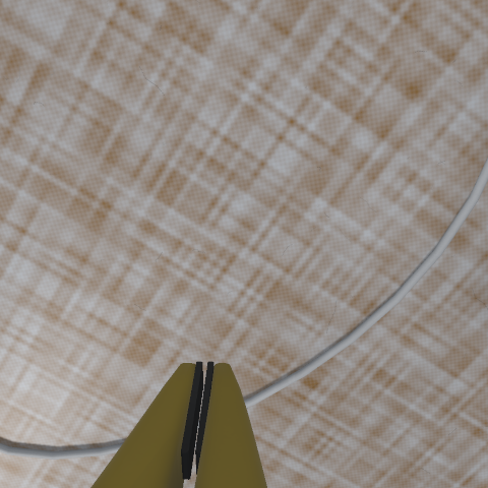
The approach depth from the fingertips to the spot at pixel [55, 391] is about 4.6 in.
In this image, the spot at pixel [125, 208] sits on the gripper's left.
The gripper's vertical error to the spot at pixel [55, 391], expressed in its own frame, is 3.7 in down.
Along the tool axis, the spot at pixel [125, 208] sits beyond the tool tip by 4.6 in.
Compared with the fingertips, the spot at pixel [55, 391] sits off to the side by 3.3 in to the left.
